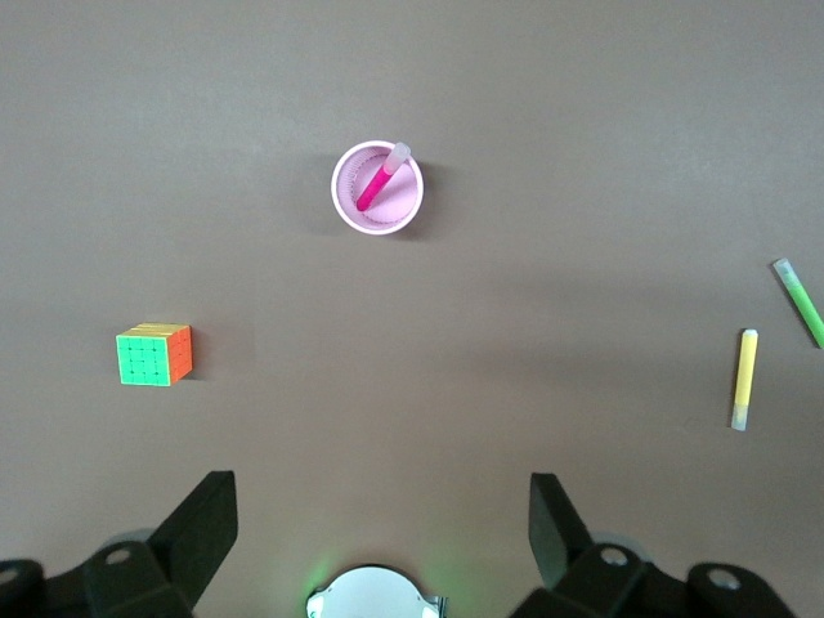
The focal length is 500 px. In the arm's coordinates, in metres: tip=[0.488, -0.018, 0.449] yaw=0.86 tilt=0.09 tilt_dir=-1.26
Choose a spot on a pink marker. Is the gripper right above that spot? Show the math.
Pink marker: at (399, 155)
Where the gripper would land: (424, 304)
Gap right in the image ~ -0.017 m
Gap up in the image ~ 0.161 m
Image right, in the arm's axes = (cos(yaw), sin(yaw)) = (cos(0.86), sin(0.86)) = (0.652, 0.758)
Image up, in the arm's axes = (-sin(yaw), cos(yaw)) = (-0.758, 0.652)
Move = gap right * image right + gap up * image up = -0.017 * (0.652, 0.758) + 0.161 * (-0.758, 0.652) = (-0.133, 0.092) m
Goal = tip + move = (0.488, -0.018) + (-0.133, 0.092) = (0.355, 0.074) m
Length of the move = sqrt((-0.133)**2 + 0.092**2) = 0.162 m
Lined up (within 0.02 m)? 0.162 >= 0.02, so no
